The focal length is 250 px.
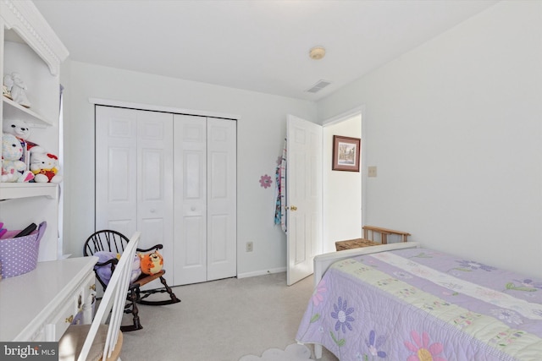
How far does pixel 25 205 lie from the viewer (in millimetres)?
1373

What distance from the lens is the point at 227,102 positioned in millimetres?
3064

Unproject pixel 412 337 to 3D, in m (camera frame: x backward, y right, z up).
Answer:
(-1.06, 0.60, -0.67)

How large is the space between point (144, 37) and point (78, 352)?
2159 millimetres

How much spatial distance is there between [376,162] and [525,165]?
3.74ft

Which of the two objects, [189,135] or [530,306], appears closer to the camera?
[530,306]

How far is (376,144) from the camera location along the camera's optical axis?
255 centimetres

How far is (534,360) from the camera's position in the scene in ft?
2.47

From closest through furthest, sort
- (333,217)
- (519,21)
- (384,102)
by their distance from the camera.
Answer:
(519,21), (384,102), (333,217)

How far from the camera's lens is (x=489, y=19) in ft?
5.48

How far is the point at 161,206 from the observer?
2766mm

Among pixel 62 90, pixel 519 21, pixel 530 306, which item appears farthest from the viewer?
pixel 62 90

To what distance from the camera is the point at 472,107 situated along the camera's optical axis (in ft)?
5.81

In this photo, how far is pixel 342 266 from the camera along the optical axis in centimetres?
155

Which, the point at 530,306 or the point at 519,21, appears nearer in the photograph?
the point at 530,306

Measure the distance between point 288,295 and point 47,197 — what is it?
7.22ft

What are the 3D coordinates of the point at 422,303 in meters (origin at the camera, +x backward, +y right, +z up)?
(-1.10, 0.67, -0.54)

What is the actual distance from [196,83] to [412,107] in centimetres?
229

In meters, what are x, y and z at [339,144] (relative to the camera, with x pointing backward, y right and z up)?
(-3.61, 0.99, 0.53)

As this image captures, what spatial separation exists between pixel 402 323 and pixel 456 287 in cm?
38

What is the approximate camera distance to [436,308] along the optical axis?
1053mm

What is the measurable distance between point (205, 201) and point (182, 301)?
3.53 feet

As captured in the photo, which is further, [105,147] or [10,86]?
[105,147]
